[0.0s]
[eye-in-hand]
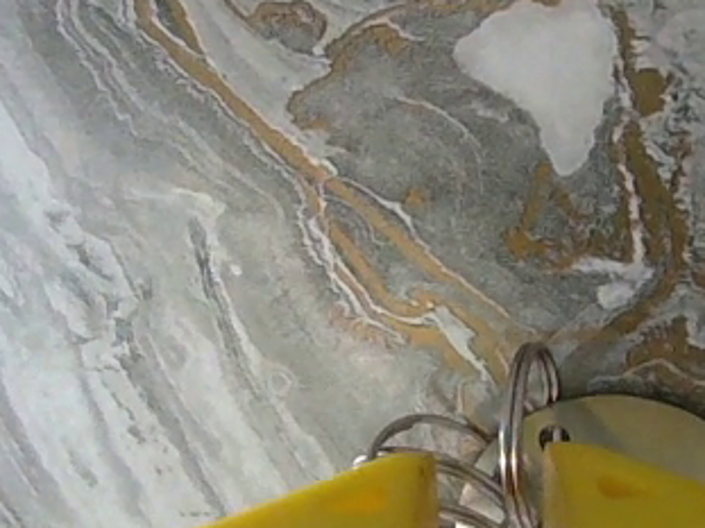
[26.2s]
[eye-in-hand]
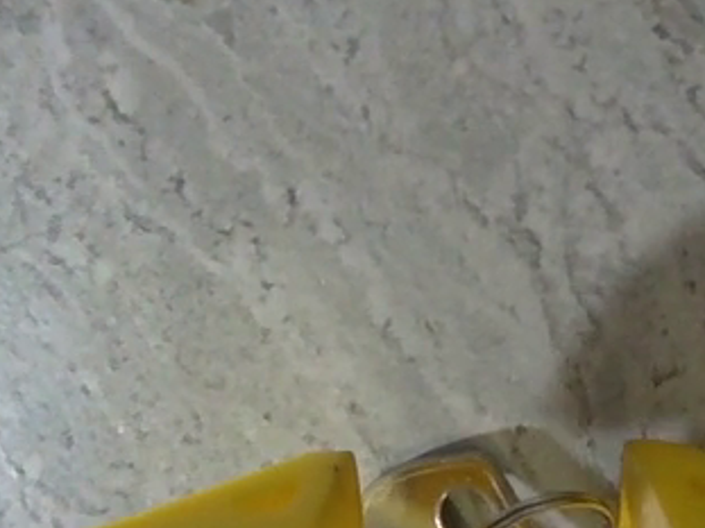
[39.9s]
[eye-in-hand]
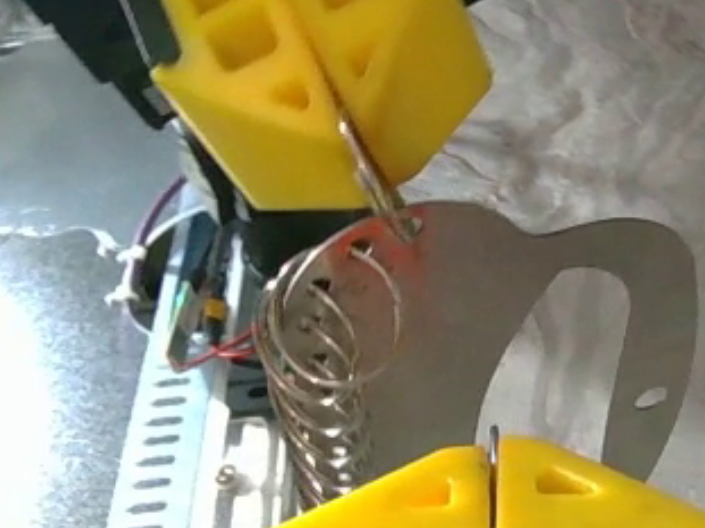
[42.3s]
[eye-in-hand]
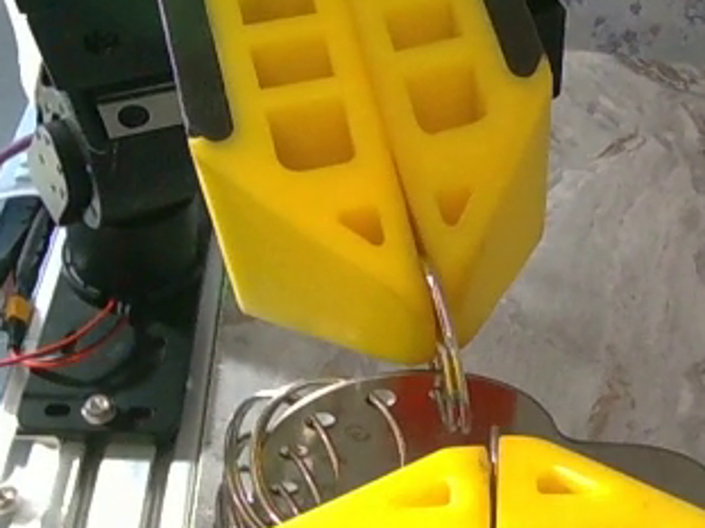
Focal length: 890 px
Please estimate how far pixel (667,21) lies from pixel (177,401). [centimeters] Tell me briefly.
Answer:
About 53.4 centimeters.
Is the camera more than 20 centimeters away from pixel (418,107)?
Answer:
Nope.
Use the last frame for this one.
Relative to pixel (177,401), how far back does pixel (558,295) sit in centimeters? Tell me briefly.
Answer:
About 7.7 centimeters further away.
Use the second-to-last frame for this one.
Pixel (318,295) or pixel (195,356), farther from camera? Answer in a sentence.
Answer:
Pixel (195,356) lies farther out.
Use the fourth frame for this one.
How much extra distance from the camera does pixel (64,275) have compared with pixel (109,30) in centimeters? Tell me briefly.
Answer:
Approximately 31.5 centimeters.
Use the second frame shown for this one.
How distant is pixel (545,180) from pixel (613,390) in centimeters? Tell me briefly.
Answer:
2.4 centimeters
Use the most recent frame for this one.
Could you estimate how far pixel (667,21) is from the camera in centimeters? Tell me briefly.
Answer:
Looks like 73.0 centimeters.
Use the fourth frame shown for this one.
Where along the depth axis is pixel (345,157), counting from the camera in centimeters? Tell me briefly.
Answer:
Roughly 12.3 centimeters.
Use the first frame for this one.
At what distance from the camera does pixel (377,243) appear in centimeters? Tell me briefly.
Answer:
Close to 11.9 centimeters.
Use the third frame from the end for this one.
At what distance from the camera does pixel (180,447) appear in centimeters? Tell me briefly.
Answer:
Depth: 11.6 centimeters.
